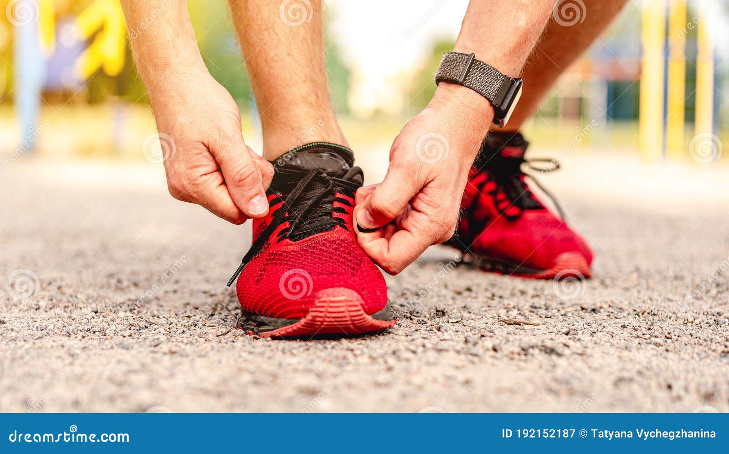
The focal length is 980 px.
(1) Can you tell how far the red running shoe at (x=311, y=254) is from the camera? Answer in inches.
Solution: About 28.0 in
(2) To pick up the red running shoe at (x=311, y=254), how wide is it across? Answer in inches.
Solution: About 3.6 in
(3) Camera distance of the black shoelace at (x=306, y=206)? Answer in inches.
Solution: About 29.1 in
(4) Tell me the distance between the camera and the smartwatch. Answer in inches.
Solution: About 28.3 in
